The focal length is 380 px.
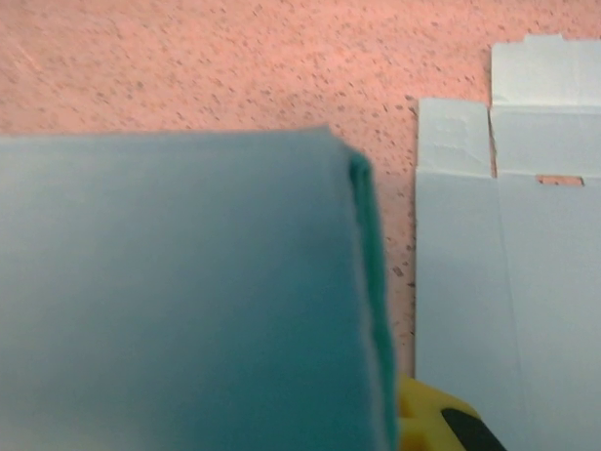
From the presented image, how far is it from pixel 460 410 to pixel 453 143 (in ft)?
0.502

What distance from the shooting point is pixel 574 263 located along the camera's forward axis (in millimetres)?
158

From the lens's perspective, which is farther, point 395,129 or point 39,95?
point 39,95

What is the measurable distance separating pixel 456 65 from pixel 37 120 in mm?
262

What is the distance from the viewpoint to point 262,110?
0.730 feet

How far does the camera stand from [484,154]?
0.187 m

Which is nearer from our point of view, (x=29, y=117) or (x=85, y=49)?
(x=29, y=117)

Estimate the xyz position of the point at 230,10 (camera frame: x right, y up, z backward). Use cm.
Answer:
(-5.1, 15.7, -27.8)

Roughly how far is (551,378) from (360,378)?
105 millimetres

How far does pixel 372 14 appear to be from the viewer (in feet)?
0.842

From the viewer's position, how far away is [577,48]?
20.1 cm

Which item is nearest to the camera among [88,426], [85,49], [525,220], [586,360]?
[88,426]

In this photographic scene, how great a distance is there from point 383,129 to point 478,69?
0.071 m

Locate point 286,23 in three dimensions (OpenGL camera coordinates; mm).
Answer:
(-10, 139, -262)

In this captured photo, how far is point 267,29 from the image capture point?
0.261m

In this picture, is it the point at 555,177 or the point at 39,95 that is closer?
the point at 555,177

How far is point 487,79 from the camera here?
0.706ft

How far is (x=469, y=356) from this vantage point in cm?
14.5

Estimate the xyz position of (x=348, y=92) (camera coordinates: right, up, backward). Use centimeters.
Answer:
(2.8, 7.7, -22.2)

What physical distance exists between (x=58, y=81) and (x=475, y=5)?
285mm

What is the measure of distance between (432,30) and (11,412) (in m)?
0.278

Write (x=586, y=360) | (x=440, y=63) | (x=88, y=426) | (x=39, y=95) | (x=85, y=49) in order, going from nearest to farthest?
(x=88, y=426) → (x=586, y=360) → (x=440, y=63) → (x=39, y=95) → (x=85, y=49)

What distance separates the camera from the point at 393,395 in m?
0.069
